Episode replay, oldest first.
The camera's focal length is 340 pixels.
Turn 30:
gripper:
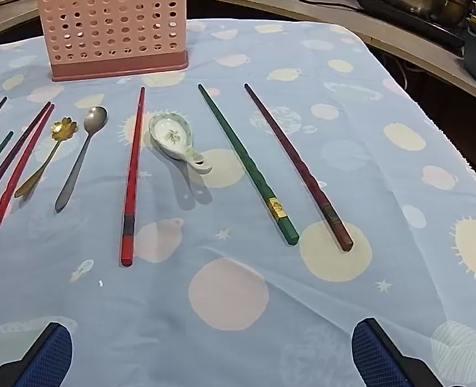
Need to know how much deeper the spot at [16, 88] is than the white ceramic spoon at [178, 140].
0.074 m
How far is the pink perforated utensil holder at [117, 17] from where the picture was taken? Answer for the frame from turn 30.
0.358 m
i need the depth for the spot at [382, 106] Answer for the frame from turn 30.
0.377 m
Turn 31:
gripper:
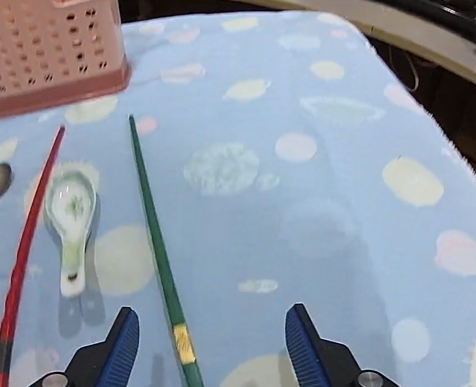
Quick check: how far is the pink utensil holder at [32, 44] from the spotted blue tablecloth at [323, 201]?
0.292 m
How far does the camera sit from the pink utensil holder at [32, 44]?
0.265 m
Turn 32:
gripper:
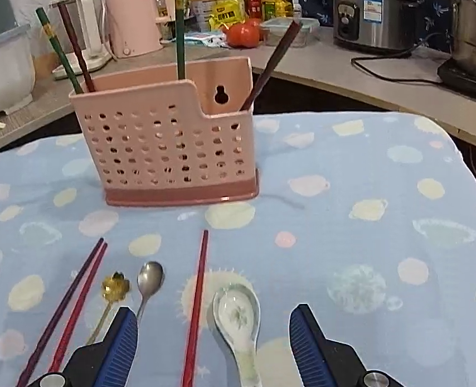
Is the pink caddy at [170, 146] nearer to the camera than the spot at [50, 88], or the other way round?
the pink caddy at [170, 146]
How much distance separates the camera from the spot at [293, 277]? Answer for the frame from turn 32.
0.296 m
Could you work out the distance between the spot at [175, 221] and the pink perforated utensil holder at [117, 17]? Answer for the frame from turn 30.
0.277 m
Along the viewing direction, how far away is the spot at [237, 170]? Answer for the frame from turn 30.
0.289 m
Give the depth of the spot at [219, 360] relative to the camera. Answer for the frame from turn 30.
0.171 m
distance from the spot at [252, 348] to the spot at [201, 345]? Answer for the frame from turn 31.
0.025 m
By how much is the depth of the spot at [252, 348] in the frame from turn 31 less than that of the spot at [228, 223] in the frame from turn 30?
0.092 m
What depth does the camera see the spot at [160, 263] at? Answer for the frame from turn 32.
0.322 m
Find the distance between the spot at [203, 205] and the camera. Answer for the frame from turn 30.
0.258 m
